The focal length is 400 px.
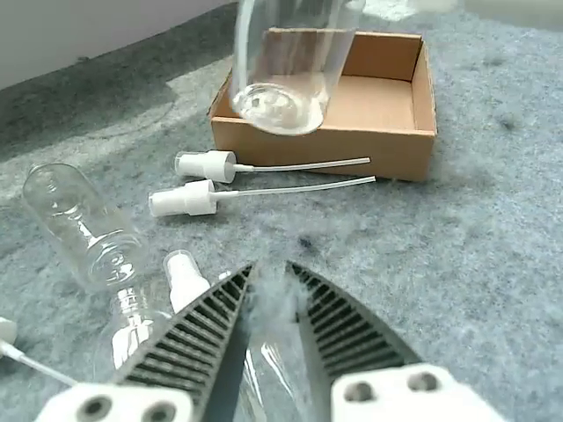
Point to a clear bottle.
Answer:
(263, 374)

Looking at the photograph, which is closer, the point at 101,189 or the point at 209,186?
the point at 209,186

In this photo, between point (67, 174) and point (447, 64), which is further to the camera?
point (447, 64)

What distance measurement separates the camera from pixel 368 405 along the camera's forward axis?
7.3 centimetres

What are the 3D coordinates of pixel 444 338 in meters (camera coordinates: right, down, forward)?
(0.084, 0.066, 0.205)

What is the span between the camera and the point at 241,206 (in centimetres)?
27.2

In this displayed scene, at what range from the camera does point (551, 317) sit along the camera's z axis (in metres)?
0.211

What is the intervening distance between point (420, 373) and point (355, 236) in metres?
0.174

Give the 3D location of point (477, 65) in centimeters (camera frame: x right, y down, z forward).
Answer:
(19.6, -14.4, 39.8)

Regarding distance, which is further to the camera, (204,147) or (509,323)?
(204,147)

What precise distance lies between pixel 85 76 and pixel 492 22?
459mm

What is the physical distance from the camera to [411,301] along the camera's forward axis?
0.220 metres

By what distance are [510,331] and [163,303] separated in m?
0.186

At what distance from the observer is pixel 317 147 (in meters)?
0.272

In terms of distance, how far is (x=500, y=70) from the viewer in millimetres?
390

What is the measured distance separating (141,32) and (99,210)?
0.273 metres

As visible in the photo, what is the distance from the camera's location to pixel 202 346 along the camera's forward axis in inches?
3.69

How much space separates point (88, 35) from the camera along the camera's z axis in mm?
417
